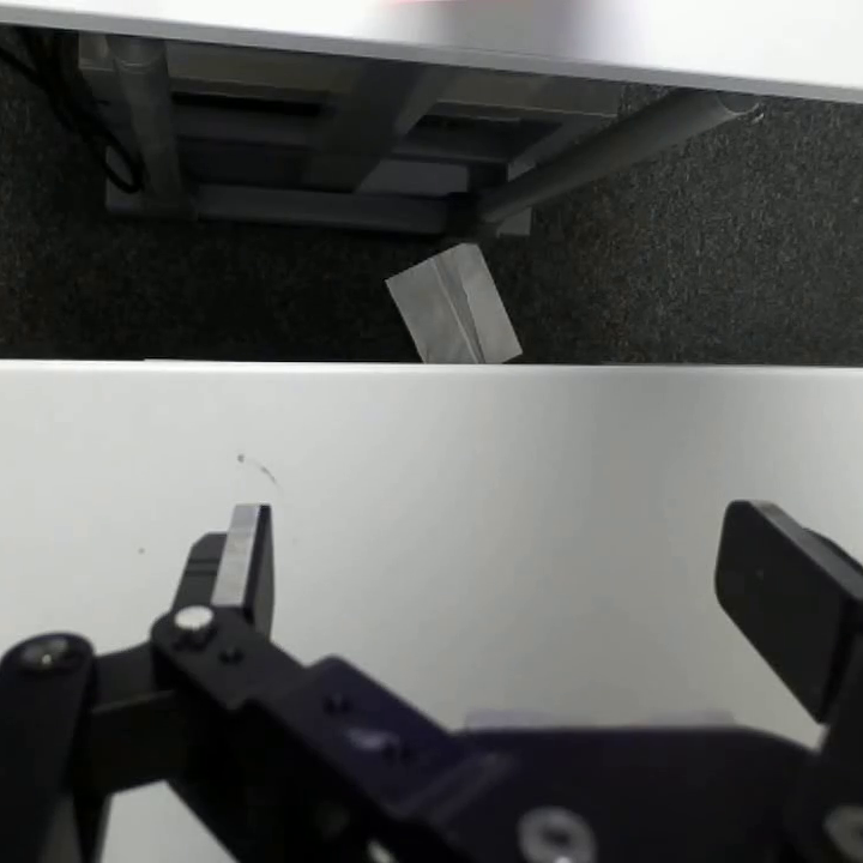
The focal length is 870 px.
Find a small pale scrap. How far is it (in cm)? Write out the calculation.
Location: (445, 295)
Endpoints: (411, 333), (499, 296)
Size in the image = √((499 - 411)² + (333 - 296)²) = 95 px
Real size ≈ 14.6 cm
Distance = focal length · real size / size in the image = 870 · 14.6 / 95 = 133.7 cm
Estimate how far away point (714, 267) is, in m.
1.434
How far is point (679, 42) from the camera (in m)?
0.512
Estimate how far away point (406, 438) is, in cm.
34.7
